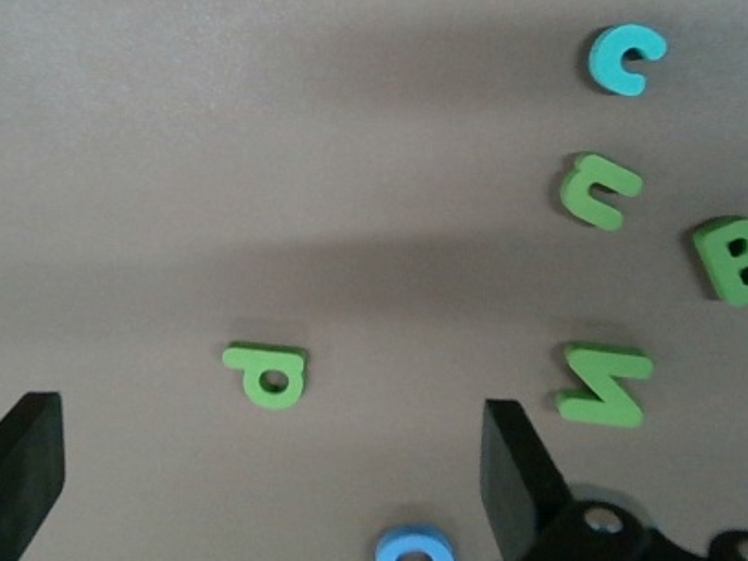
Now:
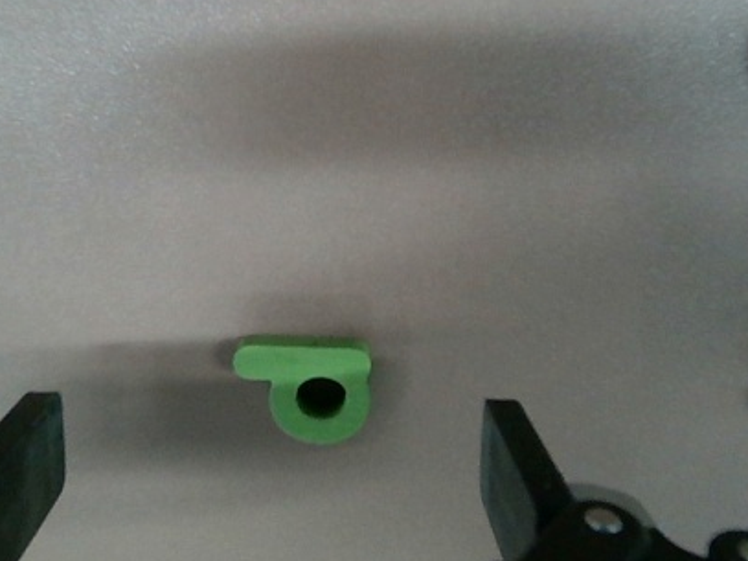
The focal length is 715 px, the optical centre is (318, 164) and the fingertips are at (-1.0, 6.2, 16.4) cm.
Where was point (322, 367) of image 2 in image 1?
[276, 363]
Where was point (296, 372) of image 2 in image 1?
[260, 365]
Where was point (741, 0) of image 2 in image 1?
[543, 155]
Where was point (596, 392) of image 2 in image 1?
[446, 389]
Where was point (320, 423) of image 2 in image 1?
[272, 396]
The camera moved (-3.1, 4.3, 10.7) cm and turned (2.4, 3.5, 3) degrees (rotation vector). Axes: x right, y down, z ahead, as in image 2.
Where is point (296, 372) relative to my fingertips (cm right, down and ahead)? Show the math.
In image 1: (260, 365)
Lens distortion: small
With the camera's turn undone = (260, 365) rotated by (-2.4, -3.5, -3) degrees = (226, 403)
Disparity in x = 226 − 296 = -70 px
Pixels from centre = 226 − 318 = -92 px
Depth = (focal length × move right − pixels from centre × move ahead) / disparity = (715 × (-3.1) − (-92) × 10.7) / (-70) = (-2216.5 − (-984.4)) / (-70) = -1232.1 / (-70) = 17.6 cm
Right of the camera = (x − centre x) × depth / focal length = (296 − 318) × 17.6 / 715 = -0.5 cm
Down from the camera = (y − centre y) × depth / focal length = (372 − 164) × 17.6 / 715 = 5.1 cm
Offset = (right, down, depth) − fingertips = (-0.5, 5.1, 17.6) − (-1.0, 6.2, 16.4) = (0.5, -1.1, 1.2) cm
Between the fingers? maybe
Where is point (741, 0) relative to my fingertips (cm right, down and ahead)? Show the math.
In image 1: (543, 155)
Lens distortion: small
With the camera's turn undone = (543, 155) rotated by (-2.4, -3.5, -3) degrees = (496, 174)
Disparity in x = 496 − 741 = -245 px
Pixels from centre = 496 − 318 = 178 px
Depth = (focal length × move right − pixels from centre × move ahead) / disparity = (715 × (-3.1) − 178 × 10.7) / (-245) = (-2216.5 − 1904.6) / (-245) = -4121.1 / (-245) = 16.8 cm
Right of the camera ≈ 10.1 cm
Down from the camera ≈ -3.9 cm
Offset = (right, down, depth) − fingertips = (10.1, -3.9, 16.8) − (-1.0, 6.2, 16.4) = (11.1, -10.1, 0.4) cm
Between the fingers? no
